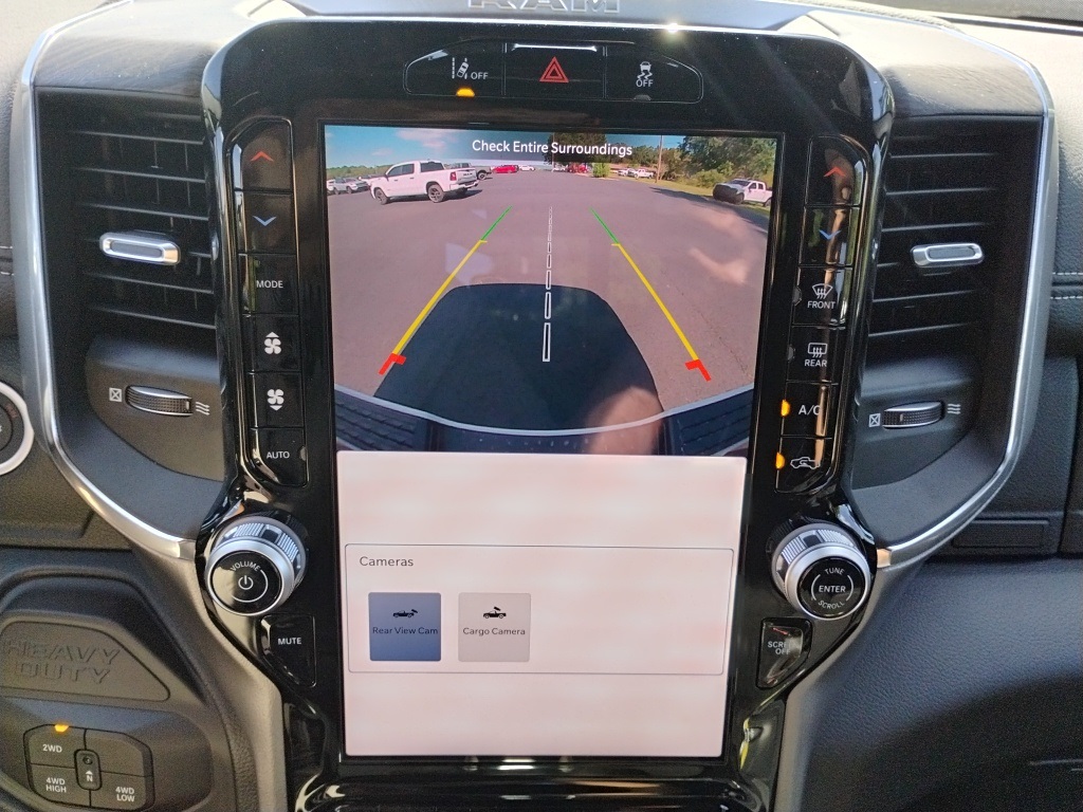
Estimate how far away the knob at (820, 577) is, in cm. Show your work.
Edge pixels: (770, 570), (870, 571)
True size: about 4.0 cm
Size in the image = sqrt((870 - 770)^2 + (571 - 570)^2) = 100 px
Focal length: about 880 px
Depth = focal length * true size / size in the image = 880 * 4.0 / 100 = 35.2 cm
